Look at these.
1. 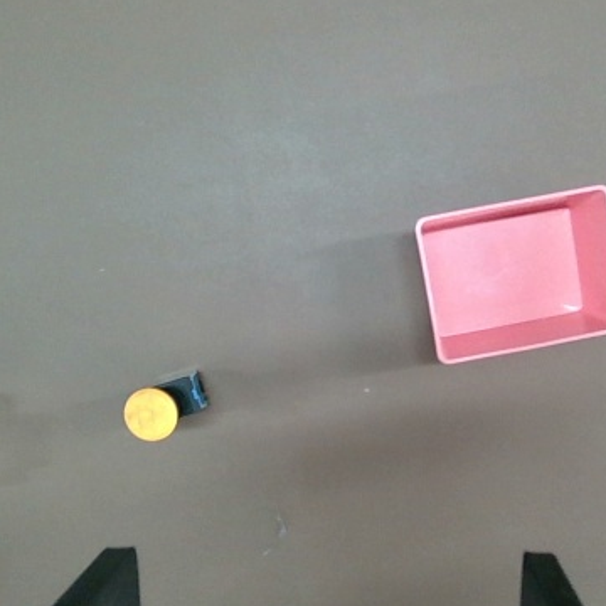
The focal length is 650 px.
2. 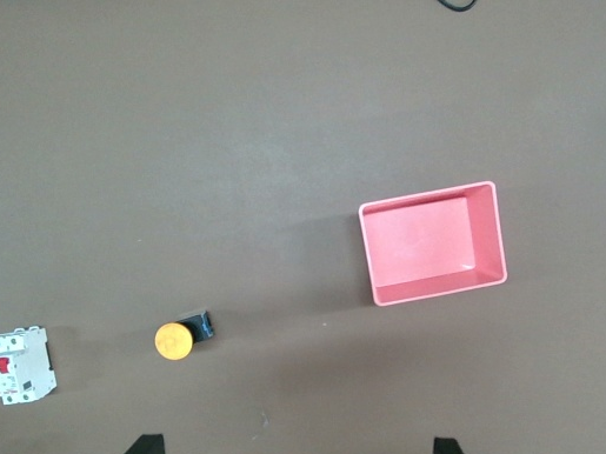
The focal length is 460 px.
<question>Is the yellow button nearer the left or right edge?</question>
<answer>Left.</answer>
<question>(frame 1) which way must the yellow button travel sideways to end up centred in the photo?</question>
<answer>Right.</answer>
